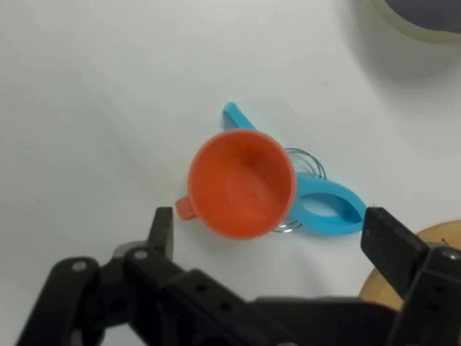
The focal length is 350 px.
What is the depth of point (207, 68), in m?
0.239
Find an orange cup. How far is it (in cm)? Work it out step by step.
Location: (242, 181)
Edge pixels: (221, 234), (262, 133)
Size in pixels = sqrt((262 - 221)**2 + (234 - 133)**2) = 109 px
True size ~ 6.5 cm
Distance = focal length * true size / size in pixels = 350 * 6.5 / 109 = 20.9 cm
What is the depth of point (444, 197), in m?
0.264
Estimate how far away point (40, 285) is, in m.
0.262
